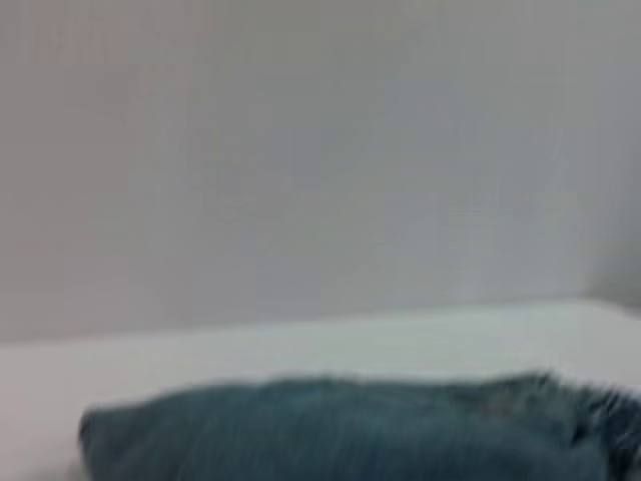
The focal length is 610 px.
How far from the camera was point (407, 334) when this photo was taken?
0.513 m

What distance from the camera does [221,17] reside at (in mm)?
368

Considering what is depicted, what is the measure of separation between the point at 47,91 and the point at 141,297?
141 mm

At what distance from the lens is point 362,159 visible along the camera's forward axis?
46.7cm

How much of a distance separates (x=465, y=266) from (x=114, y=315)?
13.04 inches

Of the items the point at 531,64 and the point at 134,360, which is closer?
the point at 134,360

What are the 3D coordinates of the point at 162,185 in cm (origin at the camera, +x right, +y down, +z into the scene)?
(-9.5, -3.6, 38.5)

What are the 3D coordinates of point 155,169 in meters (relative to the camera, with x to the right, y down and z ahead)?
(-0.098, -0.045, 0.379)

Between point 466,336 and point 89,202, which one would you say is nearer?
point 89,202

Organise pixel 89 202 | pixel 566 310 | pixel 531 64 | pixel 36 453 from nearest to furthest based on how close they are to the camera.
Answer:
pixel 36 453, pixel 89 202, pixel 531 64, pixel 566 310

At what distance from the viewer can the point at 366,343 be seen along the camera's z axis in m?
0.479

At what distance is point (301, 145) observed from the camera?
43.2 cm

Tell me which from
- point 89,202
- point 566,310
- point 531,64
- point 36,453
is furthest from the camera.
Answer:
point 566,310

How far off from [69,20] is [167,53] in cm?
5.5

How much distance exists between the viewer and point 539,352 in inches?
21.02

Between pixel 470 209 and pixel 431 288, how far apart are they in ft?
0.263

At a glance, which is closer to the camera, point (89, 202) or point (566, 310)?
point (89, 202)

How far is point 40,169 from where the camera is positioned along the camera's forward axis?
13.48 inches

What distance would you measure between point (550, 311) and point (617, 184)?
0.158 meters

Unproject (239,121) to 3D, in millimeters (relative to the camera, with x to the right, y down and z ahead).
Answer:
(-48, -79, 399)

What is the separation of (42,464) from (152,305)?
0.500ft

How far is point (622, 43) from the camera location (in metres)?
0.589

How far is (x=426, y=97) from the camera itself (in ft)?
1.574
